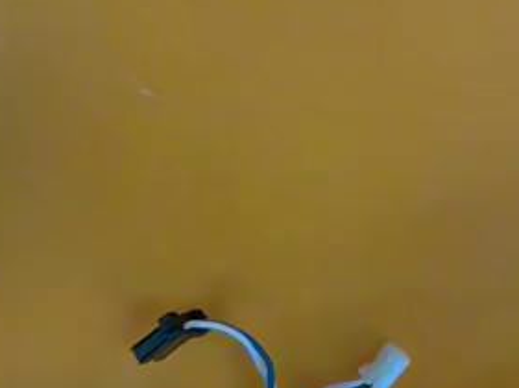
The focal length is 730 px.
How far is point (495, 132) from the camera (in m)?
0.12
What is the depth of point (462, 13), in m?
0.12
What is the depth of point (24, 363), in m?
0.13
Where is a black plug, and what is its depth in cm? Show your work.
Location: (170, 331)
Opposite edges: (135, 353), (203, 313)
Apparent size = √((203 - 135)² + (353 - 313)²) = 79 px
Physical size ≈ 1.3 cm
Depth = focal length × physical size / apparent size = 730 × 1.3 / 79 = 12.0 cm
